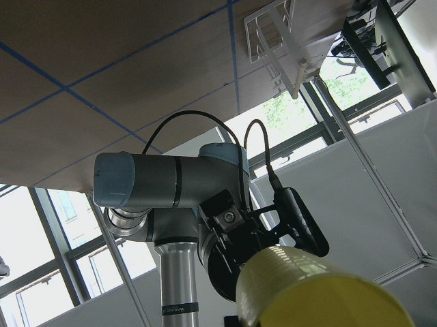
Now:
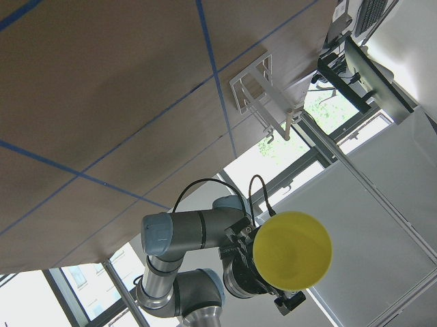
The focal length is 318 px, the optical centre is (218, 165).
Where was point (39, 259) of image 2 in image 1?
[18, 174]
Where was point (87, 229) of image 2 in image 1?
[71, 154]
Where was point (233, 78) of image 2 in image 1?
[248, 15]
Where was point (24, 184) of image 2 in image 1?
[2, 84]
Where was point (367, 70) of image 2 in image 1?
[395, 39]
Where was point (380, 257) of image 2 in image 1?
[362, 242]
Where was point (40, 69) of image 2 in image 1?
out of view
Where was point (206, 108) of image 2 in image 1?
[214, 45]
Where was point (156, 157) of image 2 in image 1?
[153, 90]
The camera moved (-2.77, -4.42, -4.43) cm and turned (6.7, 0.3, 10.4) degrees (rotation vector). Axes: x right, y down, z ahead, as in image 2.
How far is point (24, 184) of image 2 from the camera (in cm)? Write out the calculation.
In image 1: (2, 84)
Lens distortion: small
Without the rotation = (2, 84) rotated by (-6.7, -0.3, -10.4) degrees = (-5, 162)
Disparity in x = -5 - 24 = -29 px
Pixels from centre = -5 - 218 = -223 px
Depth = (focal length × move right - pixels from centre × move ahead) / disparity = (318 × (-2.77) - (-223) × (-4.43)) / (-29) = (-880.86 - 987.89) / (-29) = -1868.75 / (-29) = 64.4 cm
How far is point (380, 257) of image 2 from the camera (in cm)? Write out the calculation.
In image 1: (362, 242)
Lens distortion: small
Without the rotation = (362, 242) rotated by (-6.7, -0.3, -10.4) degrees = (380, 254)
Disparity in y = 254 - 257 = -3 px, too small to triangulate
Estimated depth ≈ 248.5 cm
